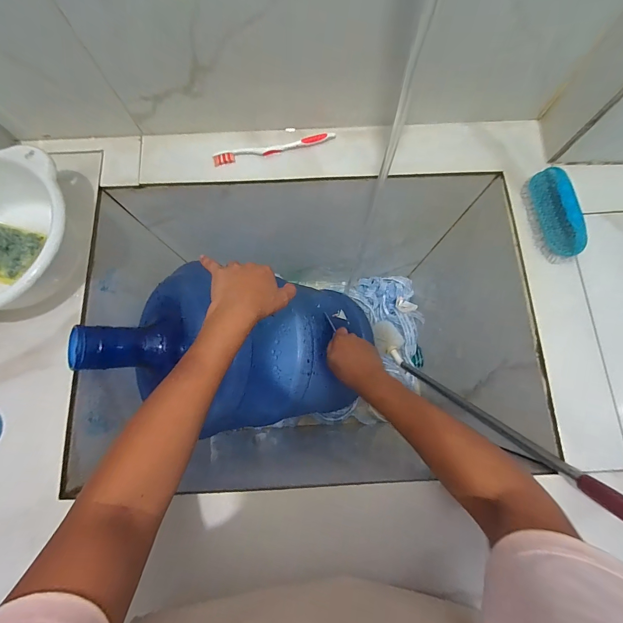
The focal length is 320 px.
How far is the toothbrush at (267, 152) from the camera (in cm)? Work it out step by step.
Edges: (212, 161), (335, 135)
True size across the view: about 18.4 cm
Size in the image = sqrt((335 - 212)^2 + (161 - 135)^2) = 126 px
Depth = focal length * true size / size in the image = 320 * 18.4 / 126 = 46.7 cm
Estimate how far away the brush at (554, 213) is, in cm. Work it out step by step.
Edges: (541, 170), (570, 259)
True size across the view: about 12.3 cm
Size in the image = sqrt((570 - 541)^2 + (259 - 170)^2) = 94 px
Depth = focal length * true size / size in the image = 320 * 12.3 / 94 = 41.9 cm
